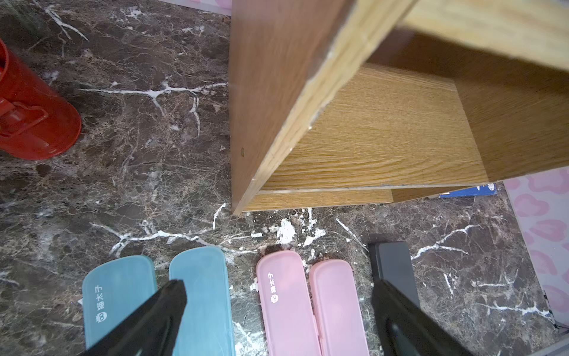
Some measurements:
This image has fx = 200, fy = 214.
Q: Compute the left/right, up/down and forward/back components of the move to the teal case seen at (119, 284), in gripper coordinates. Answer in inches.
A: left: 7.8, down: 5.4 and forward: 4.1
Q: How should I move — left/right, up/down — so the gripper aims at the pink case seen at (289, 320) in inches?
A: right: 0.6 and down: 8.6
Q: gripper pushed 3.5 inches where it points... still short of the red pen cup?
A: Yes.
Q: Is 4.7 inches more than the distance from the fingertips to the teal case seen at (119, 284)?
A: No.
